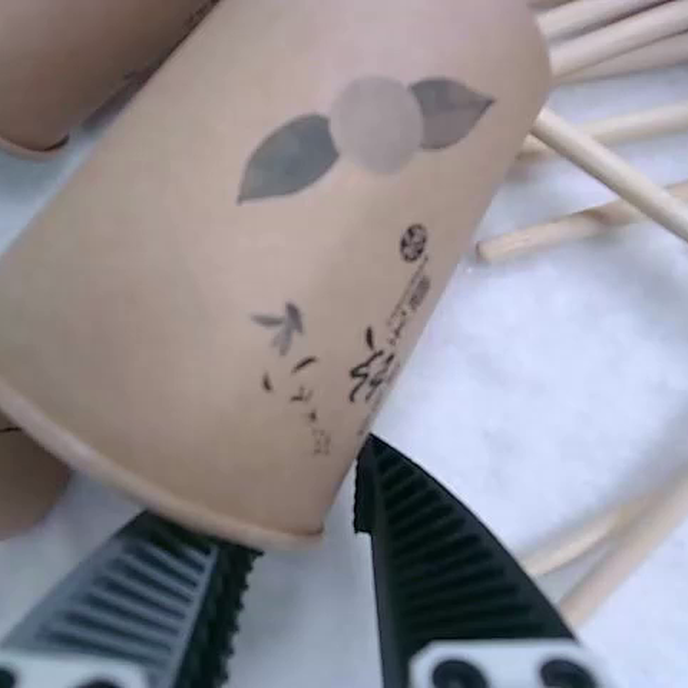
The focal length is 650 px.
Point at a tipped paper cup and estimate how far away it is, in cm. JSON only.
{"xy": [237, 274], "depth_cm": 8.7}
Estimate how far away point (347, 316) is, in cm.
9.4
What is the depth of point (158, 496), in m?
0.09
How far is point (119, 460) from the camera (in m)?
0.09
